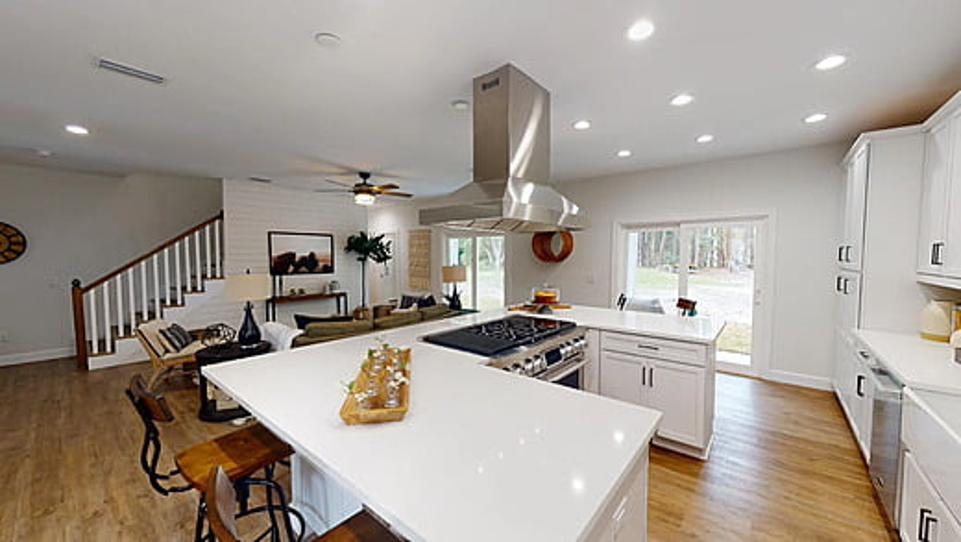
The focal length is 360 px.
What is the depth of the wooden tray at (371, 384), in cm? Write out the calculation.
Opposite edges: (381, 344), (380, 423)
True size ≈ 26.4 cm
Size in pixels = √((381 - 380)² + (423 - 344)²) = 79 px
Depth = focal length × true size / size in pixels = 360 × 26.4 / 79 = 120.3 cm
